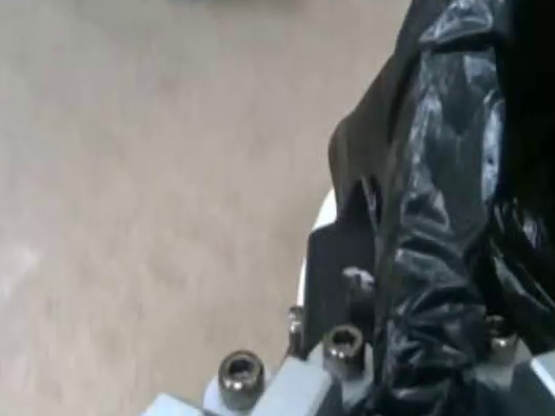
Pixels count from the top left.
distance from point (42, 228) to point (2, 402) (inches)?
5.4 inches.
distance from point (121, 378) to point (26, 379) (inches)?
3.1 inches.
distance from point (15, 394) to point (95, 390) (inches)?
2.5 inches.
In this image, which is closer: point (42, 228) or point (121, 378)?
Point (121, 378).
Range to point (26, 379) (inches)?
18.0 inches.
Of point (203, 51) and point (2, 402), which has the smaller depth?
Point (2, 402).
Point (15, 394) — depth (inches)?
17.8 inches.
